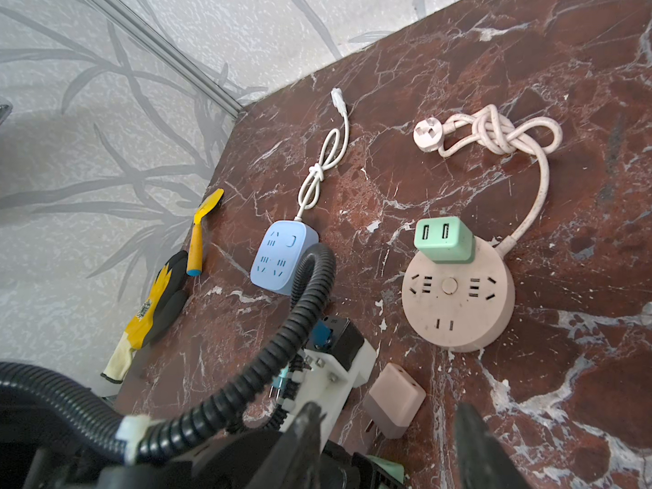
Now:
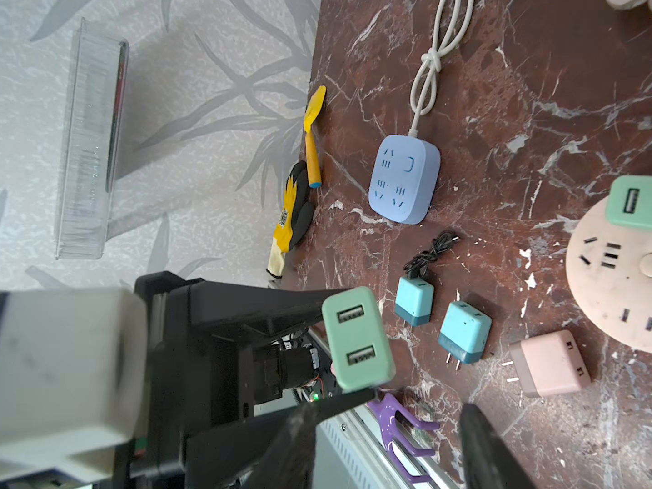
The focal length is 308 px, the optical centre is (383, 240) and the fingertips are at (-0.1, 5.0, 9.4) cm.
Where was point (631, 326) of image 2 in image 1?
[441, 330]
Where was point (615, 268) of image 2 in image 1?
[430, 292]
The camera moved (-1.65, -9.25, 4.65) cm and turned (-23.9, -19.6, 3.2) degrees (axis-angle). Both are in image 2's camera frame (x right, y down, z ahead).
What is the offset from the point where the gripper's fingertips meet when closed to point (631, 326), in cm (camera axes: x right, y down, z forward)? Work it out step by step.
In image 1: (441, 330)
Lens distortion: small
Without the rotation = (441, 330) rotated by (23.9, 19.6, -3.2) degrees = (562, 194)
Disparity in y = 194 - 326 = -132 px
Pixels from centre = 194 - 240 = -46 px
Depth = (focal length * move down - pixels from centre * move ahead) / disparity = (308 * (-9.25) - (-46) * 4.65) / (-132) = (-2849 - (-213.9)) / (-132) = -2635.1 / (-132) = 20.0 cm
Right of the camera: about 16.2 cm
Down from the camera: about 5.2 cm
Offset = (right, down, depth) - fingertips = (16.2, 5.2, 20.0) - (-0.1, 5.0, 9.4) = (16.3, 0.2, 10.6) cm
Between the fingers? no
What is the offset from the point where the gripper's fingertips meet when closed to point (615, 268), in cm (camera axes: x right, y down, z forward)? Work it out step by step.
In image 1: (430, 292)
Lens distortion: small
Without the rotation = (430, 292) rotated by (23.9, 19.6, -3.2) degrees = (552, 152)
Disparity in y = 152 - 268 = -116 px
Pixels from centre = 152 - 240 = -88 px
Depth = (focal length * move down - pixels from centre * move ahead) / disparity = (308 * (-9.25) - (-88) * 4.65) / (-116) = (-2849 - (-409.2)) / (-116) = -2439.8 / (-116) = 21.0 cm
Right of the camera: about 16.0 cm
Down from the camera: about 1.8 cm
Offset = (right, down, depth) - fingertips = (16.0, 1.8, 21.0) - (-0.1, 5.0, 9.4) = (16.1, -3.2, 11.6) cm
Between the fingers? no
